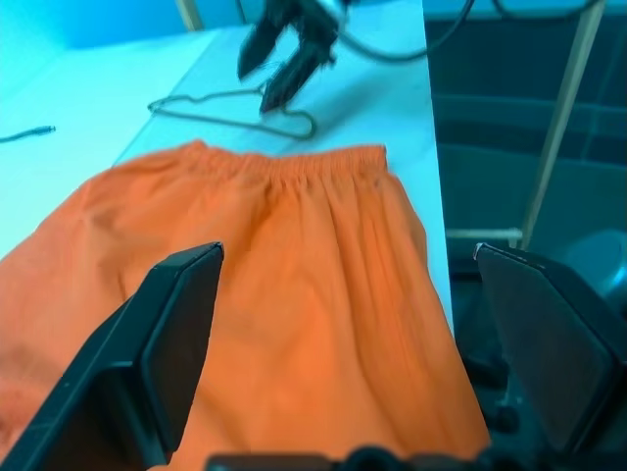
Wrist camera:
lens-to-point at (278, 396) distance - 21.9 cm
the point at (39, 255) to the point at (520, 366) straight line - 37.6 cm
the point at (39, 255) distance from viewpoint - 33.0 cm
